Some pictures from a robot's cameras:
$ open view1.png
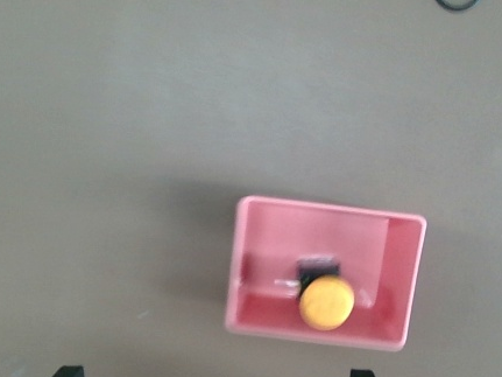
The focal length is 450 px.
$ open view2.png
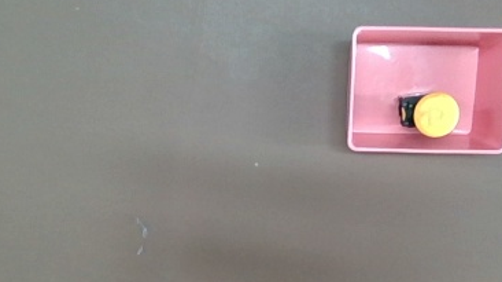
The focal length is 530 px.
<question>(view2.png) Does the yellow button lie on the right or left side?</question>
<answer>Right</answer>
